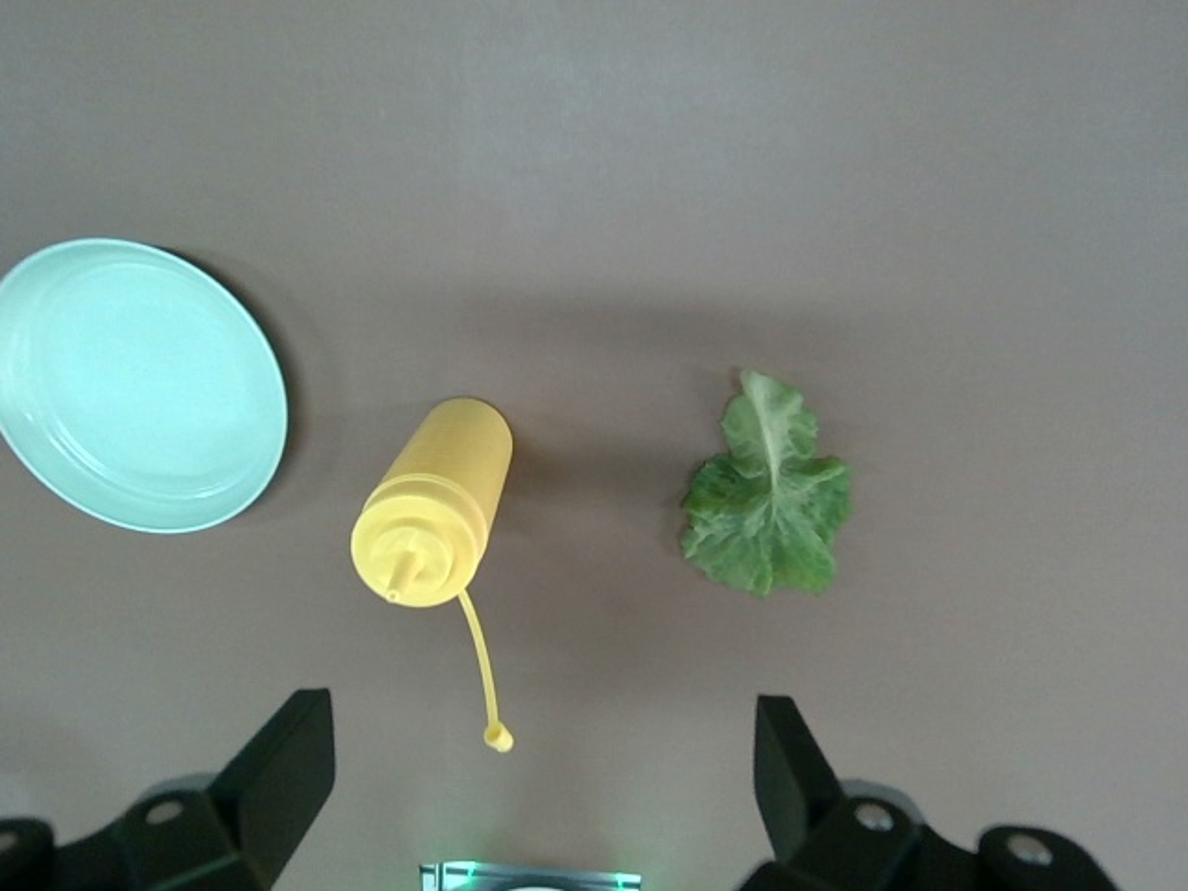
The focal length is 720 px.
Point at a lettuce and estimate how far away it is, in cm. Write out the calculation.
Position in the image: (765, 505)
Edge pixels: (706, 464), (842, 520)
Size in pixels = sqrt((842 - 706)^2 + (520 - 464)^2) = 147 px
Physical size ≈ 10.6 cm
Distance = focal length * physical size / size in pixels = 720 * 10.6 / 147 = 51.9 cm
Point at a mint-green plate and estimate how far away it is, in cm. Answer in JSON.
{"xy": [145, 409], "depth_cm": 49.0}
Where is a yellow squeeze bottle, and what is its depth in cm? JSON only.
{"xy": [422, 529], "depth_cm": 33.2}
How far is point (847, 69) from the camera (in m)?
0.41
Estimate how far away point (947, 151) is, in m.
0.43
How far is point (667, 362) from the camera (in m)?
0.48
